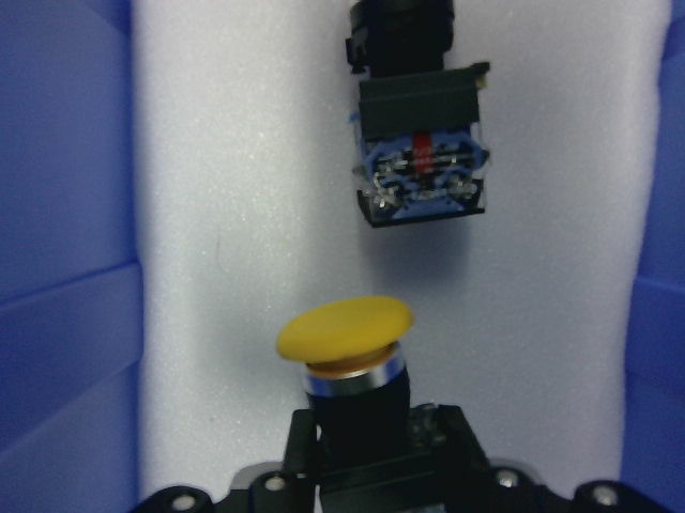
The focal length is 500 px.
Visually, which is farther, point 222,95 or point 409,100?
point 222,95

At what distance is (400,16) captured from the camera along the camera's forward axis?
0.13m

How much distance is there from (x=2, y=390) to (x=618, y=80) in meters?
0.19

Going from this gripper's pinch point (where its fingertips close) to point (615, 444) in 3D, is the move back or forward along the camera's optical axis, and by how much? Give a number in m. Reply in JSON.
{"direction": "forward", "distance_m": 0.019}

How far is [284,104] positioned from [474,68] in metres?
0.06

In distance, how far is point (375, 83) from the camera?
0.433ft

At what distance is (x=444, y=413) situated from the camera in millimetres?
151

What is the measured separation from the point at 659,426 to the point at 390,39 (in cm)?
14.6

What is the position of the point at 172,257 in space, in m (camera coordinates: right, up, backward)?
(-0.058, 0.001, -0.166)

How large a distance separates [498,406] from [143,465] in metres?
0.13

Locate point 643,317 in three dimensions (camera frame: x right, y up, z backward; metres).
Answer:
(0.100, -0.020, -0.166)

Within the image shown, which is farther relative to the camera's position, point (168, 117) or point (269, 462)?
point (168, 117)

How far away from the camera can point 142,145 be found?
0.16 meters

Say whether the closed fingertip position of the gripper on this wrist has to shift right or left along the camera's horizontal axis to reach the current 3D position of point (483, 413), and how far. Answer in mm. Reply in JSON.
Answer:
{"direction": "right", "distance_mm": 37}

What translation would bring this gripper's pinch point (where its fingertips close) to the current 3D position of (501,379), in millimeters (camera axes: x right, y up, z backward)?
(43, 14, -15)

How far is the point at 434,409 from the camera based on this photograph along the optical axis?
0.15 m

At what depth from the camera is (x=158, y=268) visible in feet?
0.55

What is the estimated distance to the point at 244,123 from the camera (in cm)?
16.1

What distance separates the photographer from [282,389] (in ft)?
0.57

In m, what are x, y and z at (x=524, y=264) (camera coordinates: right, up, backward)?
(0.062, -0.002, -0.170)

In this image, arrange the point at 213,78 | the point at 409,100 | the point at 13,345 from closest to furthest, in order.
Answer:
1. the point at 13,345
2. the point at 409,100
3. the point at 213,78

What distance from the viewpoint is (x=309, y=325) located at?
0.15 m

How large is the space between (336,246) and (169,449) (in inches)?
3.64

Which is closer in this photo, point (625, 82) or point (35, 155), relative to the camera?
point (35, 155)

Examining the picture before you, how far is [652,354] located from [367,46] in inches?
5.19

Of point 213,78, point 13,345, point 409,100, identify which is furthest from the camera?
point 213,78

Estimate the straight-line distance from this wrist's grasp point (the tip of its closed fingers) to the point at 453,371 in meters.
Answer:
0.03
